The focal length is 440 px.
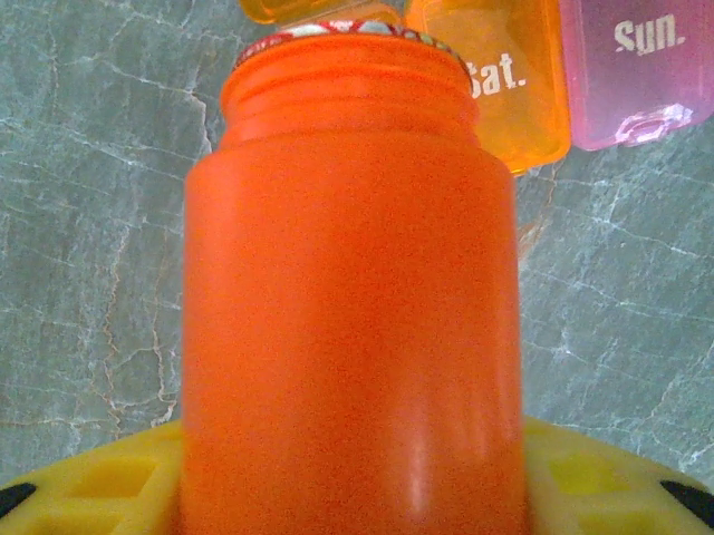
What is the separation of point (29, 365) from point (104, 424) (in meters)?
0.03

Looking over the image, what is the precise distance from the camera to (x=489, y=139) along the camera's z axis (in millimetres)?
91

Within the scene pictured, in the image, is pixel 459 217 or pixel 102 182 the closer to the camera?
pixel 459 217

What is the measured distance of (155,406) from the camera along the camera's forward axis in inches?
5.70

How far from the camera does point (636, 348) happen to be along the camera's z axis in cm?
13.0

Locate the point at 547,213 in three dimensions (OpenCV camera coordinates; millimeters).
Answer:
(53, -15, 118)

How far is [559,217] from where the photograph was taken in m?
0.12

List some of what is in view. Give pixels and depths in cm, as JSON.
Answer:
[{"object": "orange box", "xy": [504, 94], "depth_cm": 8.8}, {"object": "pink box", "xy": [636, 67], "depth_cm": 8.5}, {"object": "orange bottle", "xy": [351, 313], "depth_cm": 5.4}]

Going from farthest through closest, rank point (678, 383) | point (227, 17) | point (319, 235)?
point (678, 383) > point (227, 17) > point (319, 235)

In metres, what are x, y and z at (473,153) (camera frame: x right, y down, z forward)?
(0.017, -0.016, 0.062)

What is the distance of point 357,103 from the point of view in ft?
0.20

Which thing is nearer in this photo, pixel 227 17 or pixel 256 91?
pixel 256 91

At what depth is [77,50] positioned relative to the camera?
0.11m

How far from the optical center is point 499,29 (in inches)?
3.32

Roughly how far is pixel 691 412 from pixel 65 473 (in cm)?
16.6

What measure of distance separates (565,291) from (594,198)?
0.03 meters

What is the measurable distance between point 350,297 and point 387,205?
1.2 cm

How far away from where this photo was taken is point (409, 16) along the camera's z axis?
0.09 metres
